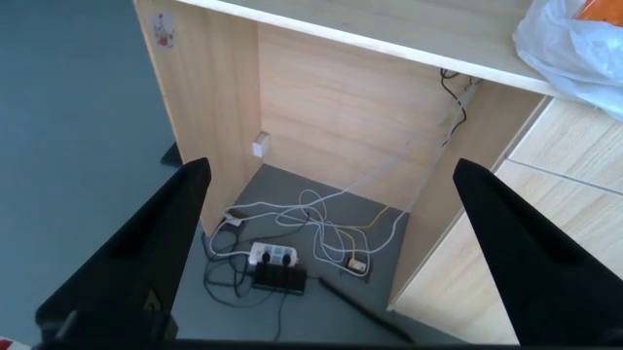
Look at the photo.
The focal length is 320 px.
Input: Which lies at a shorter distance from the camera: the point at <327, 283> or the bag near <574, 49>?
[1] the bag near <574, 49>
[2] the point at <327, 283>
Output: 1
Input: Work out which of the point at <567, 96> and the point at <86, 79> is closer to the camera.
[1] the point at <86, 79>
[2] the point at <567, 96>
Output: 2
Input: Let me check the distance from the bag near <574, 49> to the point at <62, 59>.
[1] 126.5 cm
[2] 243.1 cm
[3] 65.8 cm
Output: 2
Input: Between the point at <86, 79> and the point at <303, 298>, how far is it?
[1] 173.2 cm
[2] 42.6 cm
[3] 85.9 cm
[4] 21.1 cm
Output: 1
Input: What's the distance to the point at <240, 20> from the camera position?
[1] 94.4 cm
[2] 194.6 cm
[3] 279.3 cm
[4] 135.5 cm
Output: 1
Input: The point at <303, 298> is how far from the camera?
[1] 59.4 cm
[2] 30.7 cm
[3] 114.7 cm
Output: 3
